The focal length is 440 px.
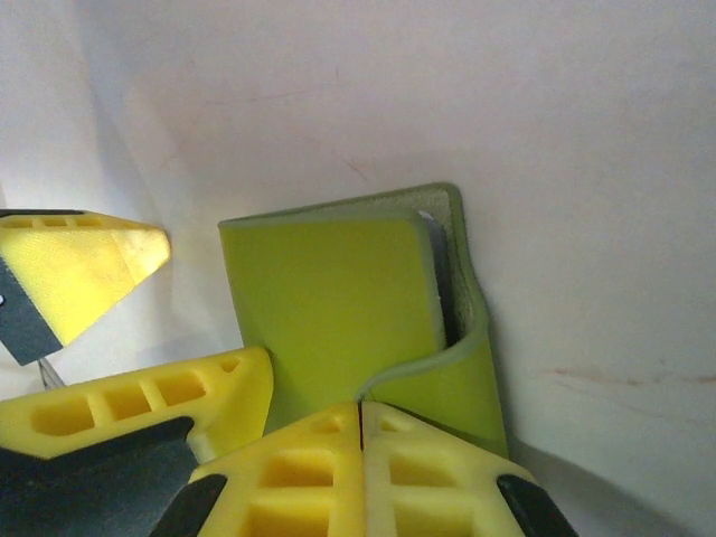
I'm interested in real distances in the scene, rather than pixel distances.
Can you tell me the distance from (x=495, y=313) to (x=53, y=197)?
36.8 centimetres

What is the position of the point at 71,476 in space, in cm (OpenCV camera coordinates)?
(-5.0, 3.6, 7.6)

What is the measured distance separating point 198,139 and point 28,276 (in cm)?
8.7

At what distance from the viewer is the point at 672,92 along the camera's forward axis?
6.0 centimetres

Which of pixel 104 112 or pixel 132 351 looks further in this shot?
pixel 132 351

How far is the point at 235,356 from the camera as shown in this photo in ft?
0.384

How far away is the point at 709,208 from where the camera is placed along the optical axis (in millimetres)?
60

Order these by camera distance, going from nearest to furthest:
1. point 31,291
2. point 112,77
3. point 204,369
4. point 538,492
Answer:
point 538,492 < point 204,369 < point 31,291 < point 112,77

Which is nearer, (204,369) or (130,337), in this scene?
(204,369)

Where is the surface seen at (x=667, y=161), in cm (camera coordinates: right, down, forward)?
(4.5, -1.5, 6.2)

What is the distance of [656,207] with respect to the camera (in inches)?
2.54

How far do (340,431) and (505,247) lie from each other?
0.046 metres

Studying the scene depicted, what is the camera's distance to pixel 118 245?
0.598ft

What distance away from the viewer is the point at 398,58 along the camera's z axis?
90mm

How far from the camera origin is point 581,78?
68mm

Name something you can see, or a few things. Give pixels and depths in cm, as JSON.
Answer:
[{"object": "holder", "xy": [336, 302], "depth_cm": 10.1}]

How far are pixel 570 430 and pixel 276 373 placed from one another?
3.00 inches

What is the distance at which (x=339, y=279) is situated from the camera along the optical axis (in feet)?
0.323
